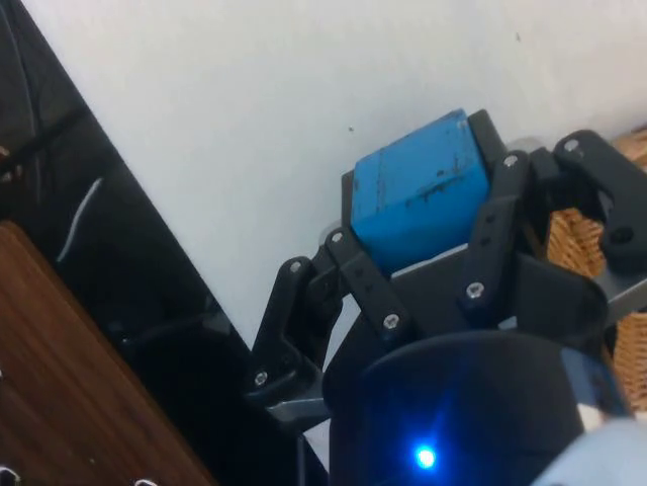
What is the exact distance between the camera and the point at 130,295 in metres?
1.646

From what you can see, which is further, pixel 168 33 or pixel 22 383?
pixel 22 383

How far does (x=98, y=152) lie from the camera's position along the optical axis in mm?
1290

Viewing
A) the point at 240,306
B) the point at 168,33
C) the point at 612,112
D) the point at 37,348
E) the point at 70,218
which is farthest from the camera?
the point at 70,218

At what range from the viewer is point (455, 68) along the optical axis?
1.179 feet

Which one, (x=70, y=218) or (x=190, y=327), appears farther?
(x=190, y=327)

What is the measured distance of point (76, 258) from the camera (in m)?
1.265

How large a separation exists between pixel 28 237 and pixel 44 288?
5.6cm

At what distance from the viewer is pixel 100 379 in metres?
0.721

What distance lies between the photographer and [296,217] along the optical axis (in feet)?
1.498

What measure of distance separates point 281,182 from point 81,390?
45.8cm

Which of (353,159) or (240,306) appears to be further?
(240,306)

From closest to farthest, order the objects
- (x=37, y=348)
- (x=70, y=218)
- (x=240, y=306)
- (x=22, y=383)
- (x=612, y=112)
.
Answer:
(x=612, y=112), (x=240, y=306), (x=37, y=348), (x=22, y=383), (x=70, y=218)

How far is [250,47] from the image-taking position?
0.386m

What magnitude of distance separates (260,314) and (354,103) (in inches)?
8.58

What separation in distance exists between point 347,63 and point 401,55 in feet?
0.111

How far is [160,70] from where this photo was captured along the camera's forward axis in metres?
0.413

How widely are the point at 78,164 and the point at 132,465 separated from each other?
0.693 meters

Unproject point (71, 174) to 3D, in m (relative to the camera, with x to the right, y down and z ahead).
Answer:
(-0.521, -0.162, 1.268)

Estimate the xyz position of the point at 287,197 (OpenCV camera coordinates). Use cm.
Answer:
(-2.8, -4.1, 44.9)

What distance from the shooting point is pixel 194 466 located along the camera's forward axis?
0.792 metres

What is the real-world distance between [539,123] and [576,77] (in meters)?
0.032

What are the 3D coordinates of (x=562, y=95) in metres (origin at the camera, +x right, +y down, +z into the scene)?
(0.135, -0.090, 0.353)
